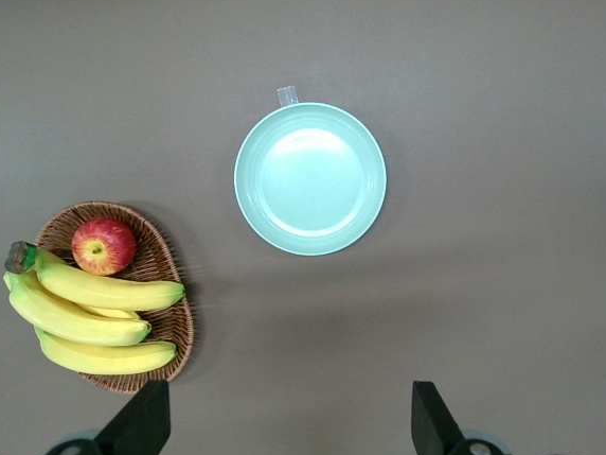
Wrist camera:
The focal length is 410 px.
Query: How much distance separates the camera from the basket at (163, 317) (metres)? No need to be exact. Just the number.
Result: 0.60
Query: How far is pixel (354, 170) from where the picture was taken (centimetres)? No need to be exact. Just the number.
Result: 55
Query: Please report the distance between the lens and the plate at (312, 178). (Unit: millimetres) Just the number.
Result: 553
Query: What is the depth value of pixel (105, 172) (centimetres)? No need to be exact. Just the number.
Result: 59
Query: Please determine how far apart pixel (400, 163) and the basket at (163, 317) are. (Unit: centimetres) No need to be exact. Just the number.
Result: 40
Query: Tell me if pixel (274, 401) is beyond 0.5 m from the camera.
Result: yes
